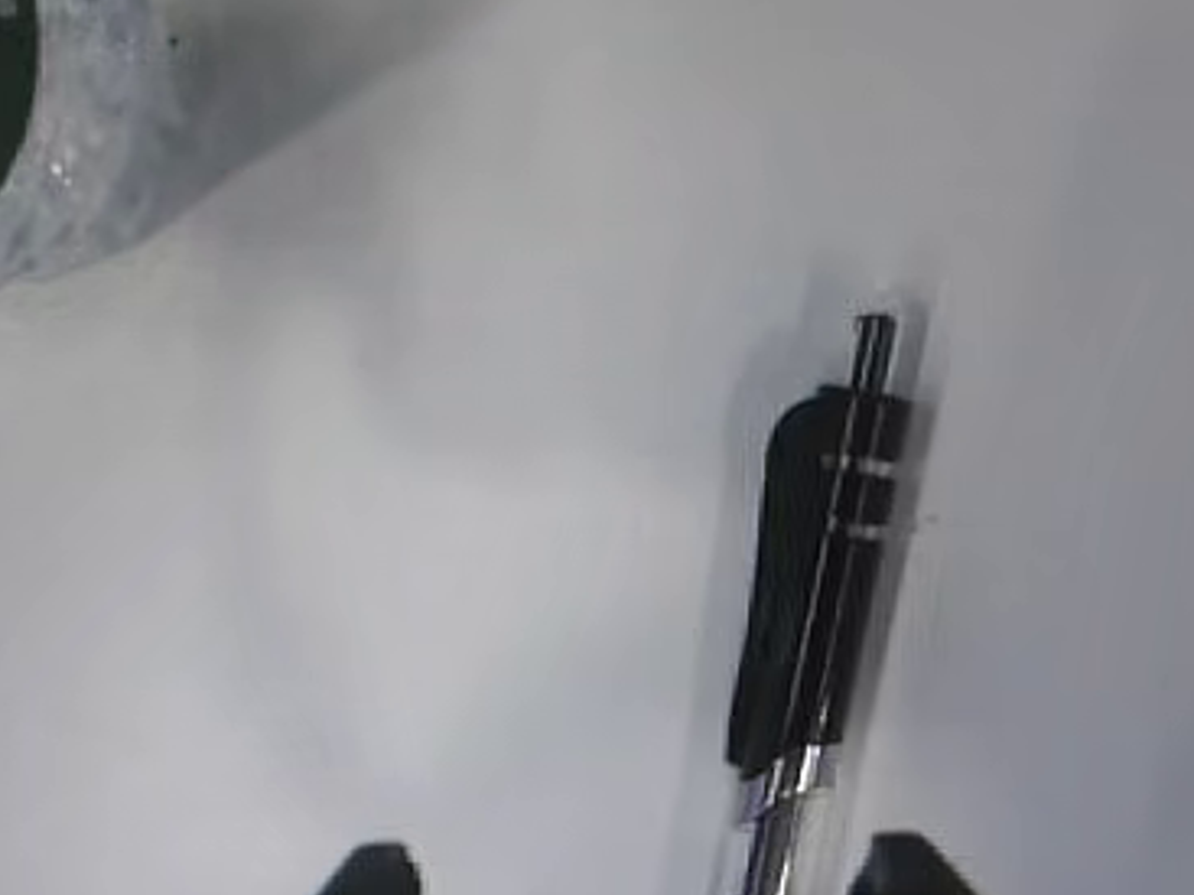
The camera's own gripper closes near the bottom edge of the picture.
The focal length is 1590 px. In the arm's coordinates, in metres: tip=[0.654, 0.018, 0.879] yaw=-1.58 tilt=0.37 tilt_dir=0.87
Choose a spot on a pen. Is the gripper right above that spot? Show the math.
Pen: at (834, 463)
Going straight down, the gripper lands at: (791, 647)
Error right in the picture ≈ 0.004 m
Error up in the picture ≈ 0.022 m
Picture right, in the arm's axes = (cos(yaw), sin(yaw)) = (cos(-1.58), sin(-1.58)) = (-0.009, -1.000)
Picture up, in the arm's axes = (-sin(yaw), cos(yaw)) = (1.000, -0.009)
Move = error right · picture right + error up · picture up = 0.004 · (-0.009, -1.000) + 0.022 · (1.000, -0.009) = (0.022, -0.004) m
Target = tip + move = (0.654, 0.018) + (0.022, -0.004) = (0.676, 0.014) m
Length of the move = √(0.022² + (-0.004)²) = 0.022 m
Lined up (within 0.02 m)? 0.022 ≥ 0.02, so no
